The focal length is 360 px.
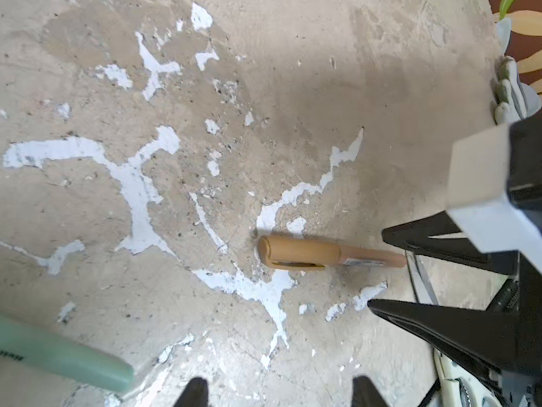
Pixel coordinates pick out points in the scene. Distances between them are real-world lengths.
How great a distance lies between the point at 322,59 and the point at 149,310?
20.0 cm

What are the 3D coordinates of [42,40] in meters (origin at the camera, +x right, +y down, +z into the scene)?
(-0.095, -0.064, 0.150)

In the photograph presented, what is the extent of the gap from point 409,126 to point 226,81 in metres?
0.196

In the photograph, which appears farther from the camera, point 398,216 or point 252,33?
point 398,216

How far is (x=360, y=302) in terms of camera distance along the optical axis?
24.7 cm

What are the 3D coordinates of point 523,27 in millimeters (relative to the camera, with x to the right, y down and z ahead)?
(417, -271, 571)

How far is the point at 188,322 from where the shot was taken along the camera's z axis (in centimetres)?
17.0

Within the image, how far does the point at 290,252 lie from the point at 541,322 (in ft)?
0.386

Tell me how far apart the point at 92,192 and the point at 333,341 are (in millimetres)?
161

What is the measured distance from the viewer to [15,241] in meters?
0.135

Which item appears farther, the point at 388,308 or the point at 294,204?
the point at 294,204

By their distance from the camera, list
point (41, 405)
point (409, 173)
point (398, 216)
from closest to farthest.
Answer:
point (41, 405) → point (398, 216) → point (409, 173)

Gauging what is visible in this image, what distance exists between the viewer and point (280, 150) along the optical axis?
22.3 centimetres

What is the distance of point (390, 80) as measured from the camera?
0.319 metres

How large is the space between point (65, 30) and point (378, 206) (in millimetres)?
223

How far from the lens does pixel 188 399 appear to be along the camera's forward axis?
0.084m

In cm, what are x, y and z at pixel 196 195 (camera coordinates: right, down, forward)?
(-3.8, -0.4, 18.3)

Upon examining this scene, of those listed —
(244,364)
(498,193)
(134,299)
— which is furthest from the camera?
(244,364)

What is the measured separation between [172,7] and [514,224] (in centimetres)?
18.5

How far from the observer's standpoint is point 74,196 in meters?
0.148

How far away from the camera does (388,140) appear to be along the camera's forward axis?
0.985 feet

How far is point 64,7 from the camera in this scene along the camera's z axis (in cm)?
15.8

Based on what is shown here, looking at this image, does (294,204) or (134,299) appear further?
(294,204)
